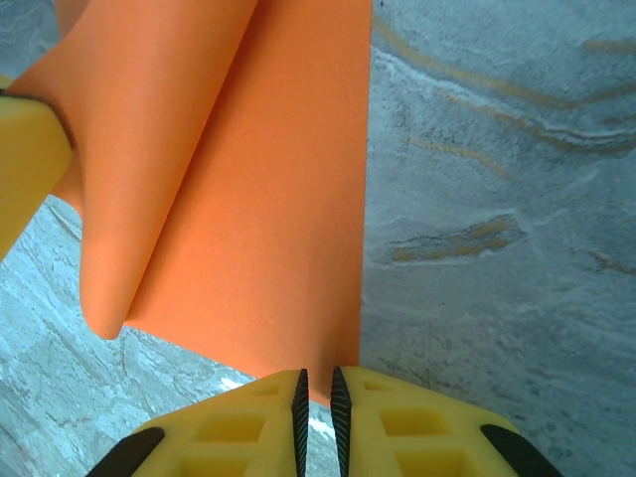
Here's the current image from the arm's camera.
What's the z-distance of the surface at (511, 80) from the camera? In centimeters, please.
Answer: roughly 6cm
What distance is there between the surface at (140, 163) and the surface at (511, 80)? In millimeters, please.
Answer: roughly 76mm
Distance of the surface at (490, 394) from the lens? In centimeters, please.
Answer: roughly 8cm
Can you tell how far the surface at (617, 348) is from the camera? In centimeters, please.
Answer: roughly 6cm
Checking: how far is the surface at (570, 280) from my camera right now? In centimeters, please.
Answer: roughly 6cm
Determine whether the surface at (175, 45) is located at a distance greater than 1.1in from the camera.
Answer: yes
